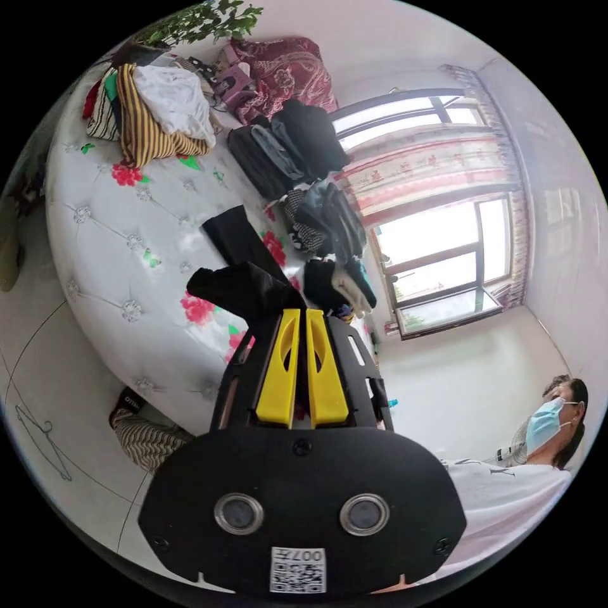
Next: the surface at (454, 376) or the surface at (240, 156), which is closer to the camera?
Pretty sure it's the surface at (240, 156).
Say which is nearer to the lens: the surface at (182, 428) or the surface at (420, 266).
I'd say the surface at (182, 428).
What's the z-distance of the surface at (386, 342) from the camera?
Around 2.45 m.
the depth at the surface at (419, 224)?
Roughly 1.77 m.
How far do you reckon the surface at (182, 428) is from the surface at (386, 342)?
~2.66 m
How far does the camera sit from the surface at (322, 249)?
Close to 0.75 m.
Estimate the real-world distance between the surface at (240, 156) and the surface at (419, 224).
Best guess: 2.11 m.
